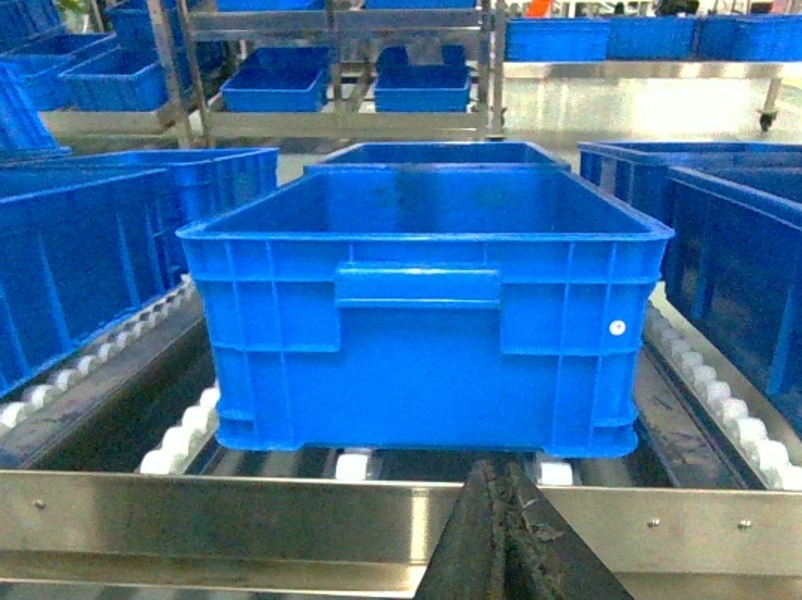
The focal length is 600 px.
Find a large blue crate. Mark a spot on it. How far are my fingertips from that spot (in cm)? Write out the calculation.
Where the fingertips would meet: pixel (482, 505), depth ≈ 10.1 cm
Large blue crate: pixel (450, 306), depth ≈ 37.0 cm
Ahead = object depth - fingertip depth = 37.0 - 10.1 = 26.9 cm
Right of the fingertips ≈ 0.4 cm
Down from the fingertips ≈ -6.2 cm
Straight-line distance = √(ahead² + right² + down²) = √(26.9² + 0.4² + (-6.2)²) = 27.6 cm
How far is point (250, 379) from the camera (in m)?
0.417
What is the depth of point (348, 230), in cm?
78.5
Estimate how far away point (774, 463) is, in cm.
43.9
